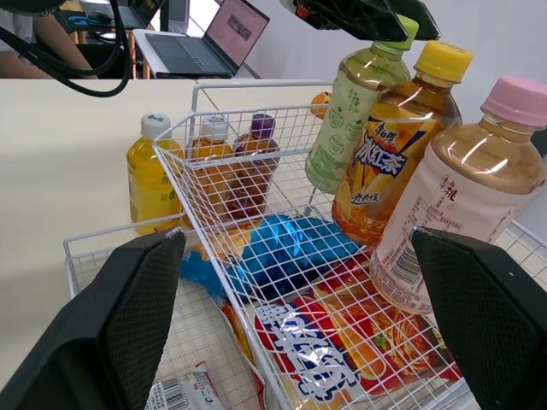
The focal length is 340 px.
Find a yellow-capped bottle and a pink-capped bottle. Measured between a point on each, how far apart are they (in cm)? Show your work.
Yellow-capped bottle: pixel (413, 111), depth ≈ 21.2 cm
Pink-capped bottle: pixel (481, 170), depth ≈ 17.3 cm
Difference in the image plane ≈ 4.6 cm
Depth difference = 21.2 - 17.3 = 3.9 cm
Total distance = √(difference in the image plane² + depth difference²) = √(4.6² + 3.9²) = 6.0 cm
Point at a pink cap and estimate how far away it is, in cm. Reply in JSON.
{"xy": [517, 98], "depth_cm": 16.0}
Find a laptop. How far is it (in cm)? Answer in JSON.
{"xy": [217, 55], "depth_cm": 121.1}
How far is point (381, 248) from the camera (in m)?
0.239
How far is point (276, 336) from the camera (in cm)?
27.1
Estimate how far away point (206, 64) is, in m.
1.128
